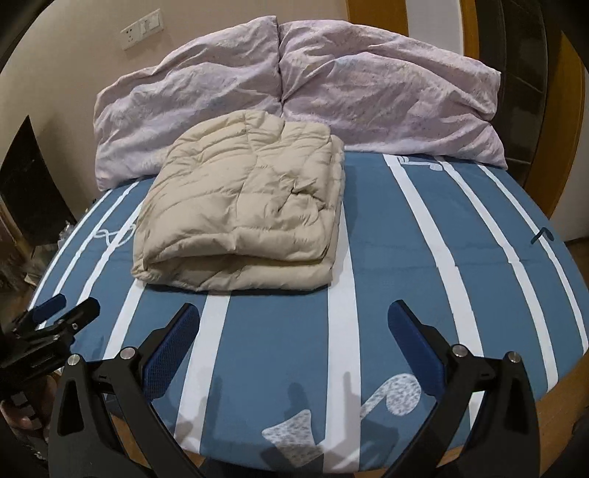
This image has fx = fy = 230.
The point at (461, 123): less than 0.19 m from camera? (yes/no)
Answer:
no
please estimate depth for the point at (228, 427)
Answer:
0.135 m
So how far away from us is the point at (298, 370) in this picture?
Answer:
0.171 m
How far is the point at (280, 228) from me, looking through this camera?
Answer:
0.214 m
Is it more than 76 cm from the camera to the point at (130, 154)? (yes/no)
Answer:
no
